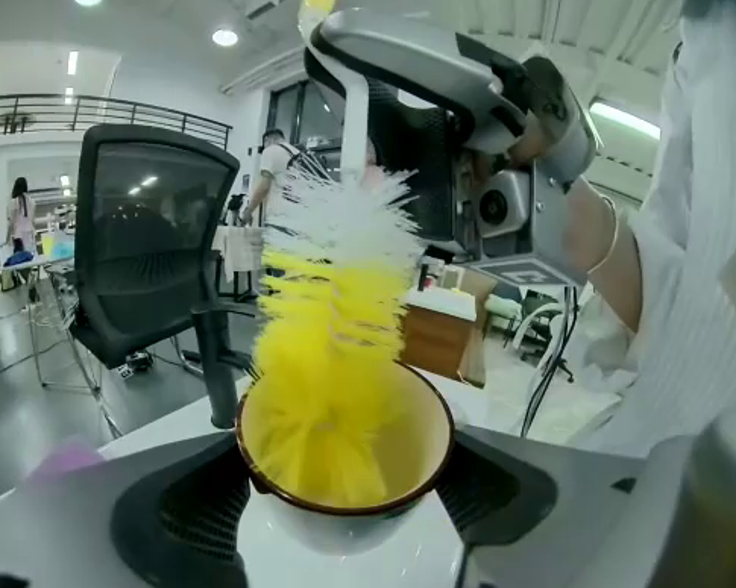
how far away is the surface at (x=475, y=196) from the surface at (x=495, y=372)
Measure in cm. Round it. 246 cm
Straight-line distance, the surface at (x=377, y=514) to the black office chair seen at (x=146, y=241), in cm? Round it. 75 cm
Where along the depth axis is the black office chair seen at (x=146, y=241), counting from the camera, in cm? Round it. 45 cm
Depth to the surface at (x=295, y=141), please. Measure in cm. Round it. 432 cm
I want to know how far the surface at (x=475, y=196) is from the camera. Measure in cm. Round it. 11 cm
The surface at (x=513, y=265) — depth, in cm? Round it. 11 cm
